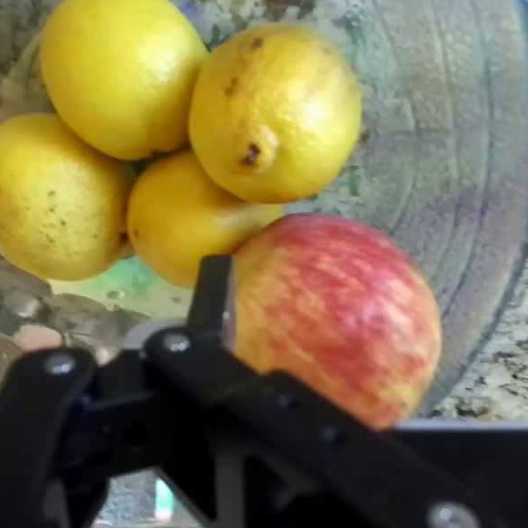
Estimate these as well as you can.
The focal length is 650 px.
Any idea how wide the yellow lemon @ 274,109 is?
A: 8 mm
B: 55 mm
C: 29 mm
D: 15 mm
B: 55 mm
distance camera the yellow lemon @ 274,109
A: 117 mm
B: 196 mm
B: 196 mm
